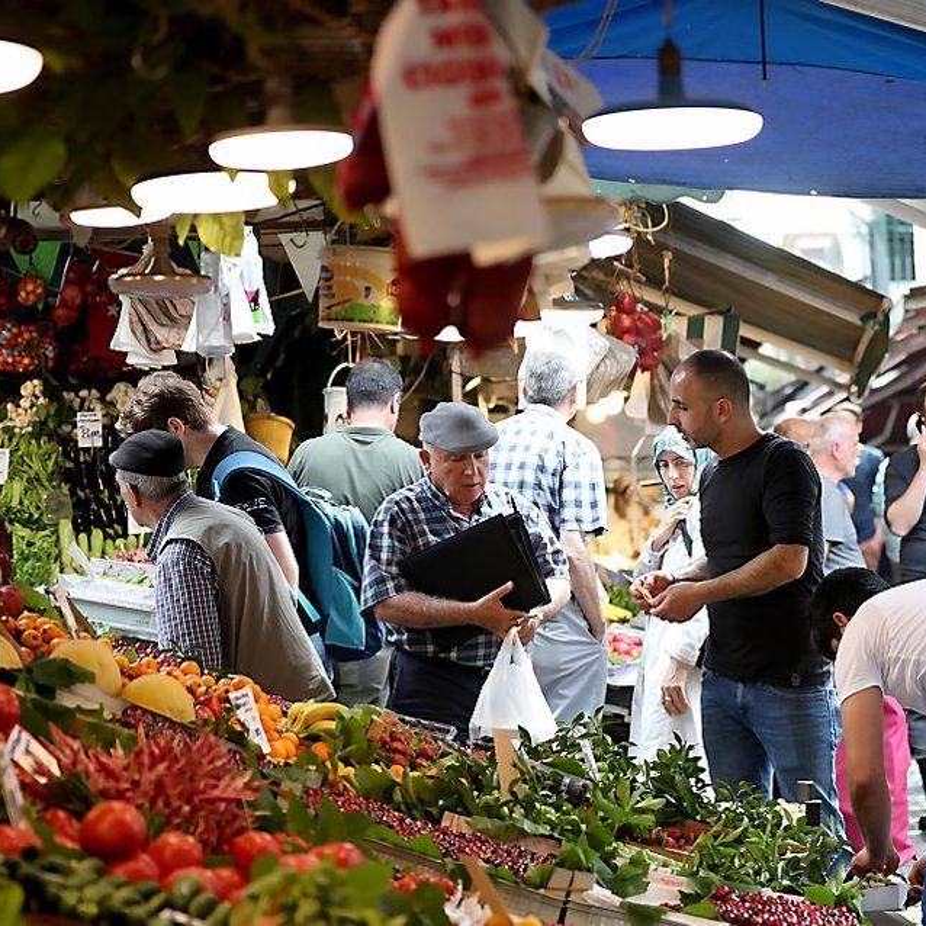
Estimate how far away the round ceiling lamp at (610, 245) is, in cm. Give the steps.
Edge pixels: (588, 250), (633, 240)
Physical size ~ 20.7 cm
Size in the image = sqrt((633 - 588)**2 + (250 - 240)**2) = 46 px
Focal length ~ 1620 px
Distance = focal length * physical size / size in the image = 1620 * 20.7 / 46 = 729.0 cm
